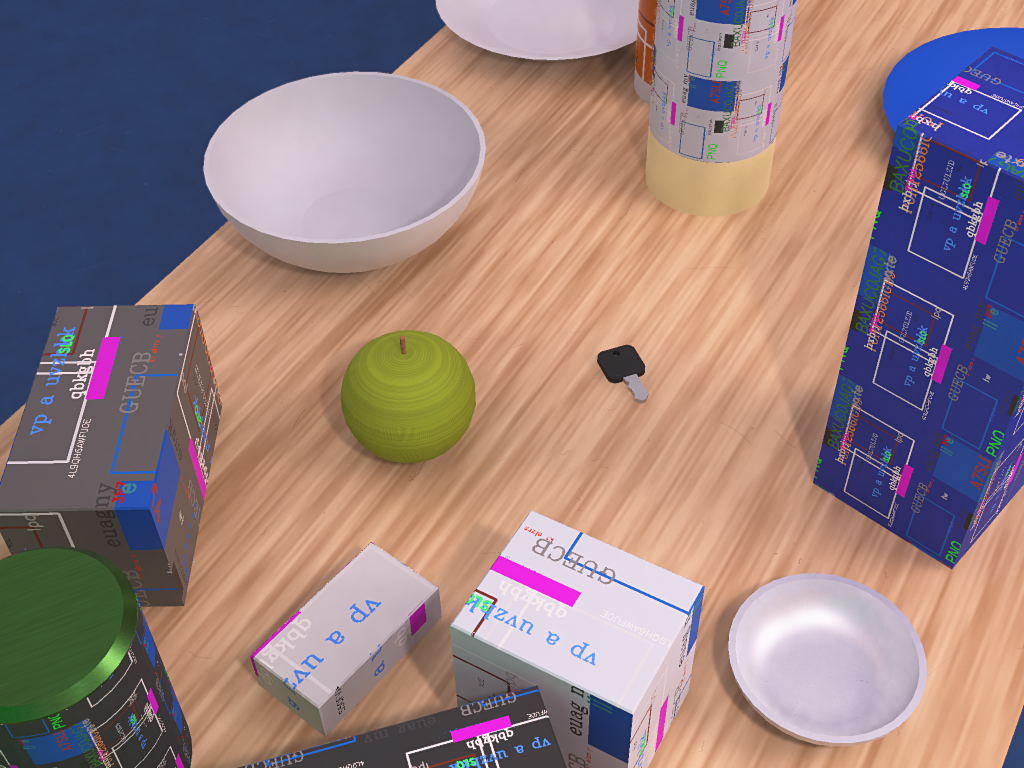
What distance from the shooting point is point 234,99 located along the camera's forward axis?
81.62 inches

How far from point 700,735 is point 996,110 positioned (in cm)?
27.8

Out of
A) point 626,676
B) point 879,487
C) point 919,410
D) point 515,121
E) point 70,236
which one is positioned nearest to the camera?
point 626,676

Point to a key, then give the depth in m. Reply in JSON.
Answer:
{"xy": [624, 369], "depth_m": 0.696}

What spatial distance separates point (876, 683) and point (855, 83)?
0.461 m

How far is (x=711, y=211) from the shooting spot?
0.784 meters

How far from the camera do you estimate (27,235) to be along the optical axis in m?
1.855

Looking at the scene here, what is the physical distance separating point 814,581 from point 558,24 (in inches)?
19.52

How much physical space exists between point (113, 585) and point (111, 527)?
8.4 centimetres

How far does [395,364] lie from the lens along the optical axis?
62.3cm

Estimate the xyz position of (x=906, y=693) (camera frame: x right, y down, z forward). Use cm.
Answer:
(16.5, 13.0, 55.1)

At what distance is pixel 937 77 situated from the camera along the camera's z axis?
0.864 meters

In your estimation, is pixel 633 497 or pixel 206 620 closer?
pixel 206 620

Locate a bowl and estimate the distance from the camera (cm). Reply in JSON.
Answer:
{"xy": [346, 169], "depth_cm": 81.2}

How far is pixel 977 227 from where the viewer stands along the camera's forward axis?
0.491 metres

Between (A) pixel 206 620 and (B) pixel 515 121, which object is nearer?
(A) pixel 206 620

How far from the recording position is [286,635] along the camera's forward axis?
0.563 metres

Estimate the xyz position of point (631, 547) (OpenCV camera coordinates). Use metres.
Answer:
(0.056, 0.077, 0.622)

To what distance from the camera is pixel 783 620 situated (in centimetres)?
58.4
